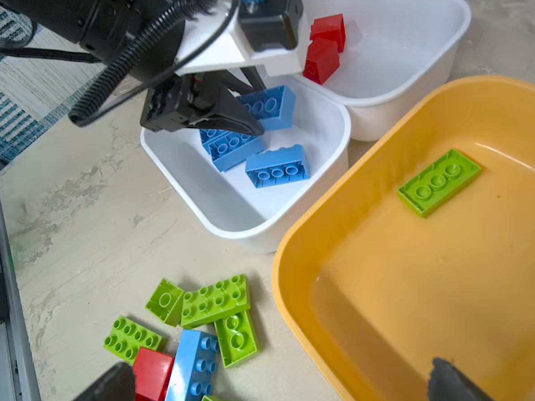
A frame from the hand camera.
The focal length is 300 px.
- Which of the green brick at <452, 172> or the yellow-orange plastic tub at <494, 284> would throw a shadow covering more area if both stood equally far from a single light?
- the yellow-orange plastic tub
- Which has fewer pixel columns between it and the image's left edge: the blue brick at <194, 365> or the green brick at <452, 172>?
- the blue brick
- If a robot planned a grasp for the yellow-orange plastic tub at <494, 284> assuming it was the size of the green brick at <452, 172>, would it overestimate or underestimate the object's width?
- underestimate
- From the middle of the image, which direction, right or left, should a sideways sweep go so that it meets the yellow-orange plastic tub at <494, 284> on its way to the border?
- right
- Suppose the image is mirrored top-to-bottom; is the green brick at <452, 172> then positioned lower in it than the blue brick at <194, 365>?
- yes
